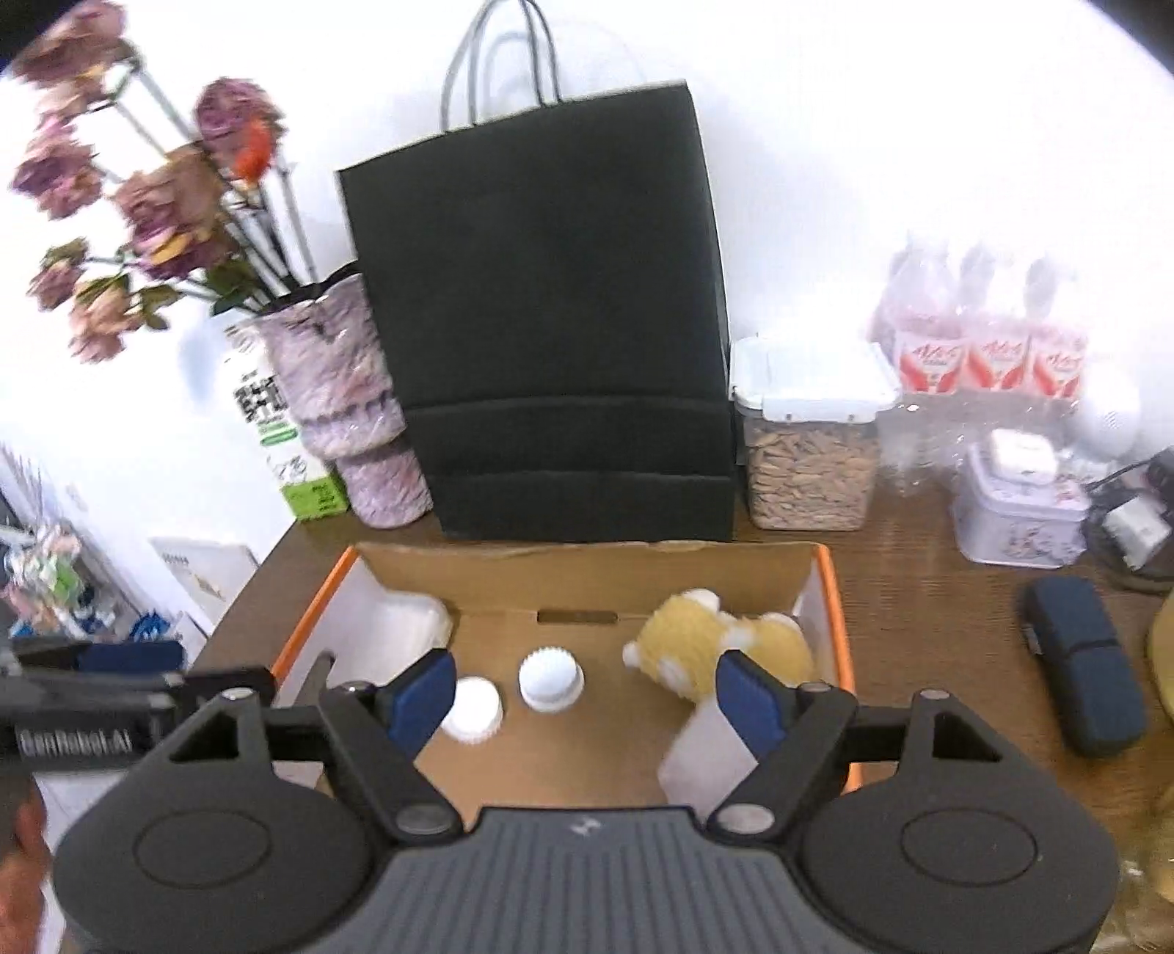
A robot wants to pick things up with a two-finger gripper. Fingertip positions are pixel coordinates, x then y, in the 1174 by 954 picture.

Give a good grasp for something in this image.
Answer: [[514, 663], [588, 714]]

